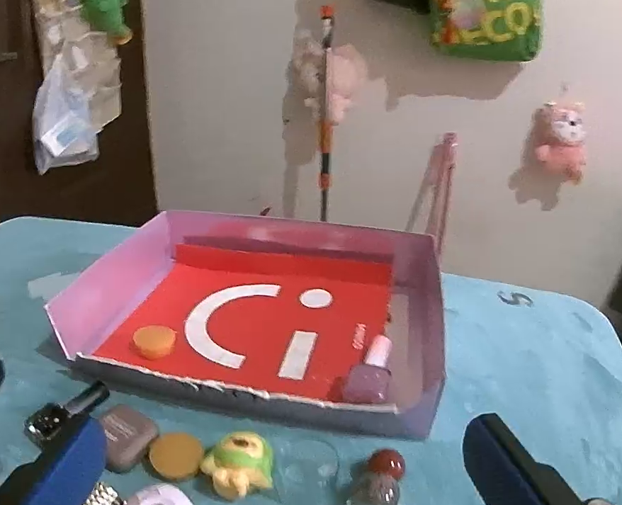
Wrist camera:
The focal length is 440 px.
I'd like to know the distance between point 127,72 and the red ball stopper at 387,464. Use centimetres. It's about 145.6 cm.
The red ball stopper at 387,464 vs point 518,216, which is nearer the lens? The red ball stopper at 387,464 is nearer.
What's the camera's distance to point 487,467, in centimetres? Close to 9.0 cm.
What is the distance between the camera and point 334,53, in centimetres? Depth: 119.5 cm.
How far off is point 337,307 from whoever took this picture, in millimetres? 437 mm, roughly.
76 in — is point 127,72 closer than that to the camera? yes
